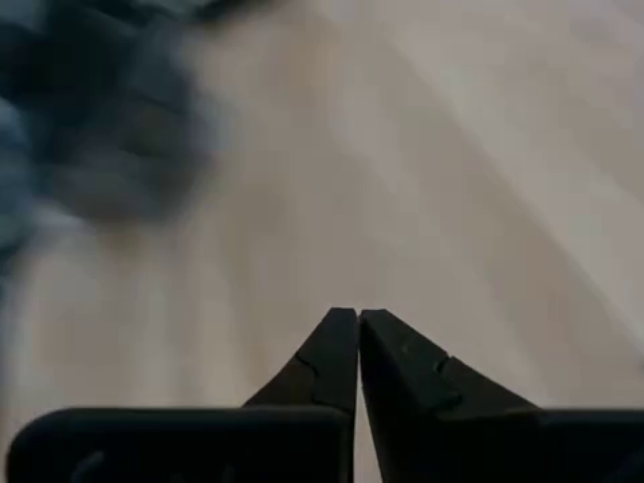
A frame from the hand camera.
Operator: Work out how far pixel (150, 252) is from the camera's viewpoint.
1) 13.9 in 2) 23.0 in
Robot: 1
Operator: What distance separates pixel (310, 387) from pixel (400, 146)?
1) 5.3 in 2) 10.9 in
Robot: 2
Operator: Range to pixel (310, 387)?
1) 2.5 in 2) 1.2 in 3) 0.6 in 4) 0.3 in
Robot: 1
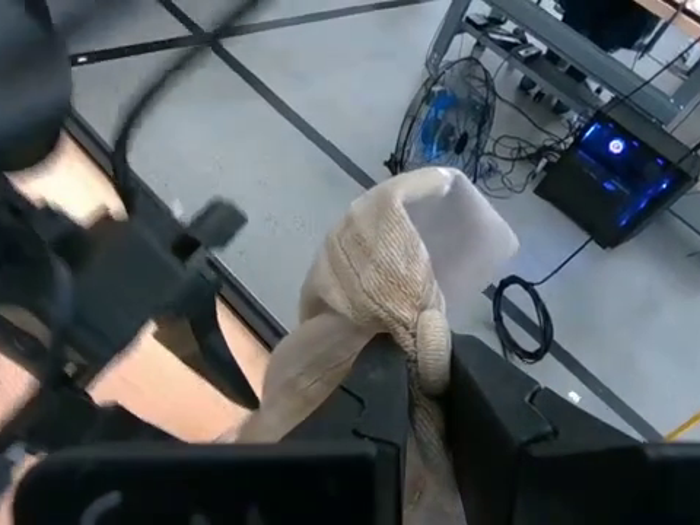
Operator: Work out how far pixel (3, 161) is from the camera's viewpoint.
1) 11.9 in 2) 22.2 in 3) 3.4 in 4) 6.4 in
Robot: 4
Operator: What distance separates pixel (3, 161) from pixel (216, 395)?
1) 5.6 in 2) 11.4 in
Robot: 2
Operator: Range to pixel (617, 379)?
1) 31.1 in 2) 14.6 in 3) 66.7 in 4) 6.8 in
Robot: 3
